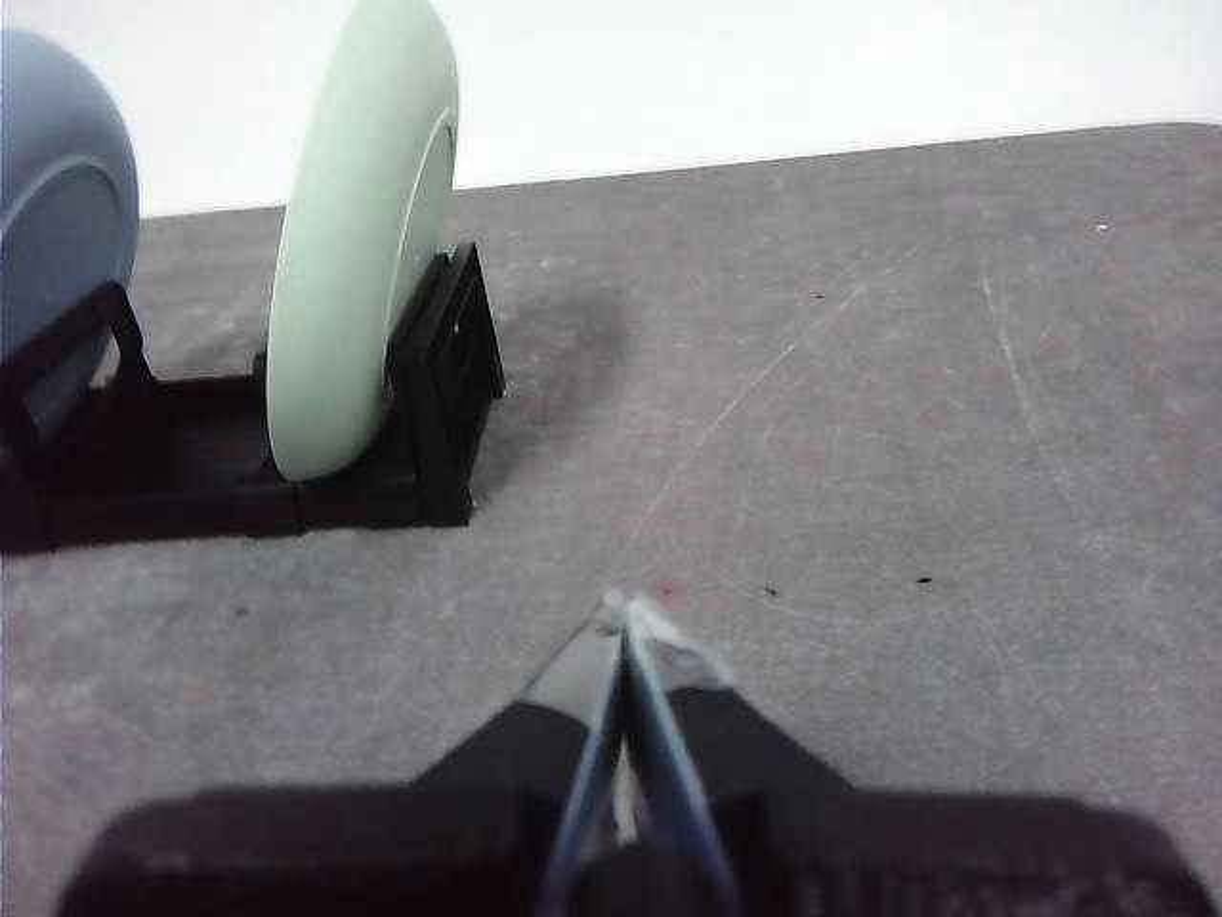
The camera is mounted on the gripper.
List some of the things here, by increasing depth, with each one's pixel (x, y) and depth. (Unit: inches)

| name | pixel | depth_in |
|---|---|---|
| light green plate | [367, 213] | 10.7 |
| blue plate | [69, 207] | 14.0 |

